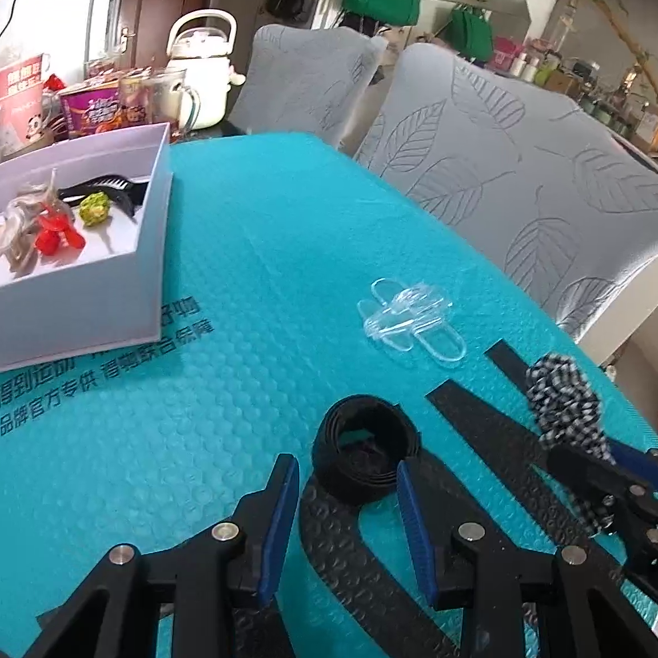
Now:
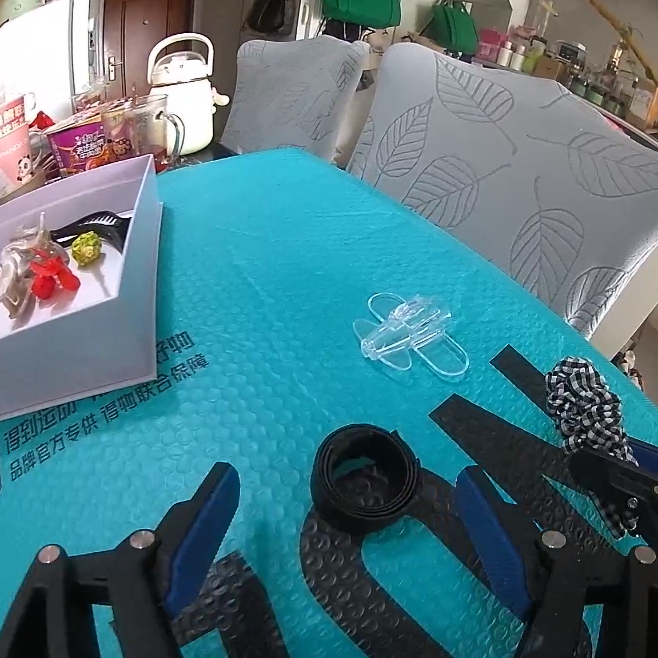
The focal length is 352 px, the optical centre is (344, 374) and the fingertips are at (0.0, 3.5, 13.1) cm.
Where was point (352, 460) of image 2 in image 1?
[352, 431]
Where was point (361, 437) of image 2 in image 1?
[366, 408]
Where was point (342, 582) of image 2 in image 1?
[338, 551]
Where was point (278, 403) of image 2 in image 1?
[282, 372]
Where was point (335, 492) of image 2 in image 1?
[342, 458]
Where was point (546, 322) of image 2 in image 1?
[538, 321]
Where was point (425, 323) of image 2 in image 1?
[426, 310]
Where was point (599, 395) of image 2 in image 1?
[580, 393]
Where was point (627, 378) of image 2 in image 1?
[612, 382]
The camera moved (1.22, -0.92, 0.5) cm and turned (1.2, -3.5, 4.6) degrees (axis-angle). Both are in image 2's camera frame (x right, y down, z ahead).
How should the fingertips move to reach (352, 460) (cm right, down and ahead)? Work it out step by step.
In image 1: (352, 431)
Lens distortion: small
Without the rotation = (352, 431) rotated by (-1.2, 3.5, -4.6) degrees = (379, 437)
Parallax in x = 379 - 352 = 27 px
Pixels from centre = 379 - 344 = 35 px
Depth = (focal length * move right - pixels from centre * move ahead) / parallax = (352 * 1.22 - 35 * 0.5) / 27 = (429.44 - 17.5) / 27 = 411.94 / 27 = 15.3 cm
Right of the camera = (x - centre x) * depth / focal length = (352 - 344) * 15.3 / 352 = 0.3 cm
Down from the camera = (y - centre y) * depth / focal length = (460 - 374) * 15.3 / 352 = 3.7 cm
From the fingertips = (right, down, depth) - fingertips = (0.3, 3.7, 15.3) - (0.0, 3.5, 13.1) = (0.3, 0.2, 2.2) cm
Between the fingers? no
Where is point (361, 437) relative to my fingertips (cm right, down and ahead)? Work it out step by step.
In image 1: (366, 408)
Lens distortion: small
Without the rotation = (366, 408) rotated by (-1.2, 3.5, -4.6) degrees = (391, 413)
Parallax in x = 391 - 361 = 30 px
Pixels from centre = 391 - 344 = 47 px
Depth = (focal length * move right - pixels from centre * move ahead) / parallax = (352 * 1.22 - 47 * 0.5) / 30 = (429.44 - 23.5) / 30 = 405.94 / 30 = 13.5 cm
Right of the camera = (x - centre x) * depth / focal length = (361 - 344) * 13.5 / 352 = 0.7 cm
Down from the camera = (y - centre y) * depth / focal length = (437 - 374) * 13.5 / 352 = 2.4 cm
From the fingertips = (right, down, depth) - fingertips = (0.7, 2.4, 13.5) - (0.0, 3.5, 13.1) = (0.7, -1.1, 0.4) cm
Between the fingers? maybe
